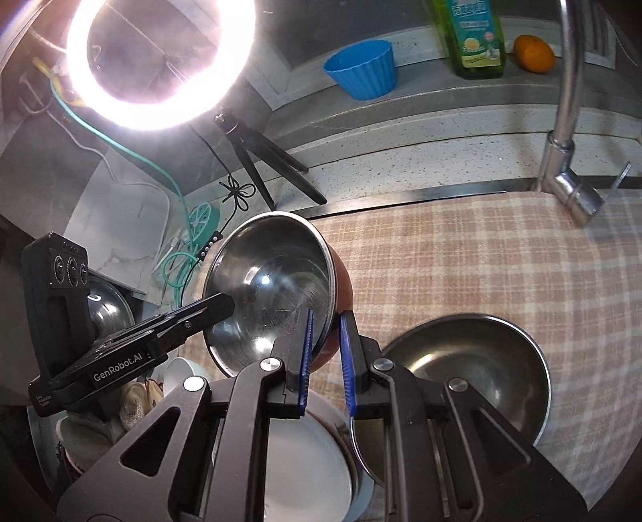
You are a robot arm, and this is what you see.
Query: The point at (305, 94) closer than 20 cm to the lens? Reply YES or NO.
Result: NO.
Query: Quick one: depth of the point at (279, 272)? No need to be exact.
Result: 18 cm.
Query: Tell me the distance between the point at (173, 66) and the point at (168, 143). No need to be exact.
Result: 29 cm.
Query: In three-dimensional space, how far apart are the point at (305, 94) and the point at (279, 272)? No need to be exact.
Result: 41 cm.
Query: what is distance of the point at (173, 66) to the camera
No need to be exact.
Result: 19 cm.
Query: Tell me the distance from the viewpoint to the point at (168, 143). No need to be exact.
Result: 43 cm.
Query: Depth to the point at (288, 291), please. No need to be exact.
Result: 17 cm.
